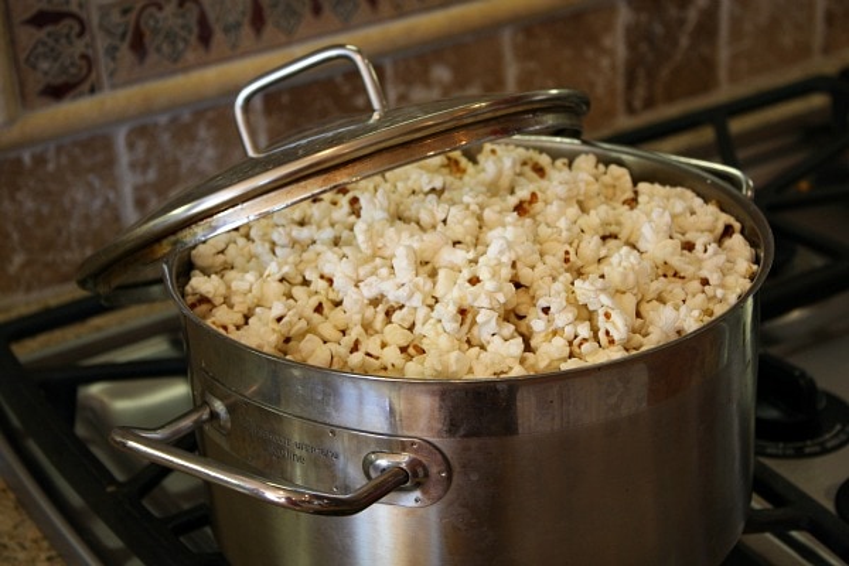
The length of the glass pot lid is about 8.5 inches.
